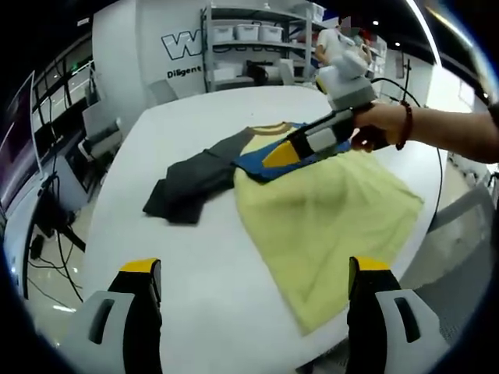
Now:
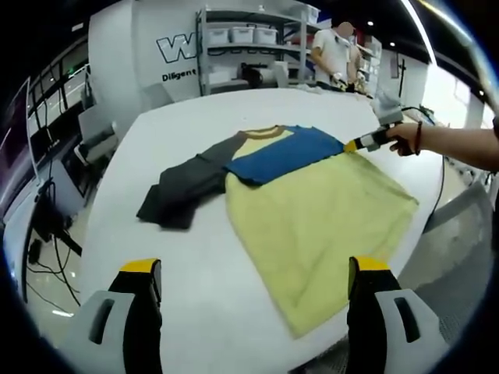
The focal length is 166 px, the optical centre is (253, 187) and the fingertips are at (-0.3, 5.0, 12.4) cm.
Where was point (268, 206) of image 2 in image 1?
[277, 201]
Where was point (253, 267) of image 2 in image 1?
[262, 263]
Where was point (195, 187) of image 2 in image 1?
[204, 181]
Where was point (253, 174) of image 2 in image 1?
[261, 170]
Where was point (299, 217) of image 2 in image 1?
[308, 213]
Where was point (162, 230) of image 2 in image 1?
[169, 224]
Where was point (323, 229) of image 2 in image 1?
[331, 225]
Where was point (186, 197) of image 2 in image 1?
[195, 192]
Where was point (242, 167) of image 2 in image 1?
[250, 163]
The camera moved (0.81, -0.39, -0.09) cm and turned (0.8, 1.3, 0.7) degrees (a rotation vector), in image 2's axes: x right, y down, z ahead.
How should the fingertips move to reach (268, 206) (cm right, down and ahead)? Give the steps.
Same point in image 1: (277, 201)
Lens distortion: small
Without the rotation = (277, 201) rotated by (-0.8, -1.3, -0.7) degrees = (273, 203)
Parallax in x = 273 − 268 = 5 px, too small to triangulate
Depth by eye ≈ 24.9 cm
Right of the camera ≈ 2.4 cm
Down from the camera ≈ 2.9 cm
Offset = (right, down, depth) − fingertips = (2.4, 2.9, 24.9) − (-0.3, 5.0, 12.4) = (2.7, -2.1, 12.5) cm
Between the fingers? no
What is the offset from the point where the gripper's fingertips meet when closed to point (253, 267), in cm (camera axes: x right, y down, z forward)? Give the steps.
Same point in image 1: (262, 263)
Lens distortion: small
Without the rotation = (262, 263) rotated by (-0.8, -1.3, -0.7) degrees = (259, 266)
Parallax in x = 259 − 253 = 6 px, too small to triangulate
Depth by eye ≈ 18.0 cm
Right of the camera ≈ 0.1 cm
Down from the camera ≈ 9.5 cm
Offset = (right, down, depth) − fingertips = (0.1, 9.5, 18.0) − (-0.3, 5.0, 12.4) = (0.4, 4.5, 5.6) cm
Between the fingers? no
